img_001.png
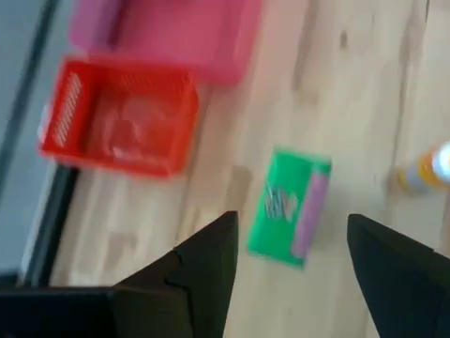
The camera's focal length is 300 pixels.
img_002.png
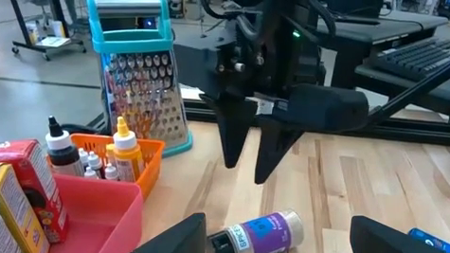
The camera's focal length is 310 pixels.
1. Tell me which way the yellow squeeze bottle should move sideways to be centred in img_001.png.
left
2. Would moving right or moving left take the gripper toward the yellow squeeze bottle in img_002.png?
left
